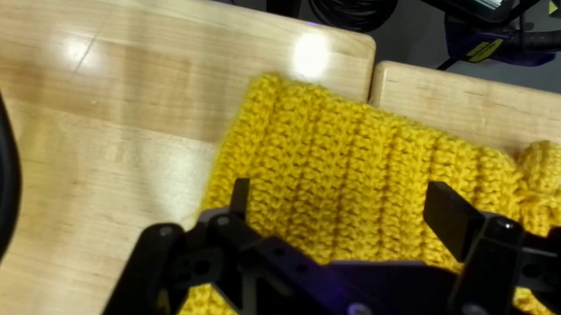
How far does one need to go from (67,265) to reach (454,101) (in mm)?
263

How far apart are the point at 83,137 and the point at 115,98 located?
0.101 ft

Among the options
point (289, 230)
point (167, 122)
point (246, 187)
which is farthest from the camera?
point (167, 122)

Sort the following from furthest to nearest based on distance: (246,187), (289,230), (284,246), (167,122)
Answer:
1. (167,122)
2. (289,230)
3. (246,187)
4. (284,246)

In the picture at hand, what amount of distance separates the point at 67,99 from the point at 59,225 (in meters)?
0.08

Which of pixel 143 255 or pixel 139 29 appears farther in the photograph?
pixel 139 29

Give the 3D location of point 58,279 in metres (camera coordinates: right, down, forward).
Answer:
(-0.130, 0.071, 0.188)

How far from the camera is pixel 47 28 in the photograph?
8.24 inches

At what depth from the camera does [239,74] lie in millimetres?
211

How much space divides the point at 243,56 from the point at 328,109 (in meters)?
0.07

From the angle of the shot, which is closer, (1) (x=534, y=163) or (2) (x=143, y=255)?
(2) (x=143, y=255)

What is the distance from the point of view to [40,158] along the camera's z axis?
198 mm

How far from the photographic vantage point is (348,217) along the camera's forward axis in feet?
0.59

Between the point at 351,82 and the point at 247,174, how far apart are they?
94mm

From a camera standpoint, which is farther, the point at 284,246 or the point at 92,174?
the point at 92,174

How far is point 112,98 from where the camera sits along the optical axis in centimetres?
20.5

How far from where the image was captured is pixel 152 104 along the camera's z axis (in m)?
0.21

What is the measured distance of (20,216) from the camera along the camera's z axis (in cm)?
19.2

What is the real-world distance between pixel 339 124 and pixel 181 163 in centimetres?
10.1

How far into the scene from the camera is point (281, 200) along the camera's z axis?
182 millimetres

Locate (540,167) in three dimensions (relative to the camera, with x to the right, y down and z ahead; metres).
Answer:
(0.150, 0.006, 0.186)

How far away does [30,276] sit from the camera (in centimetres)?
18.8

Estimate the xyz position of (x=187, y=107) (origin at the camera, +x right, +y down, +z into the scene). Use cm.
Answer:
(-6.0, -3.2, 20.6)
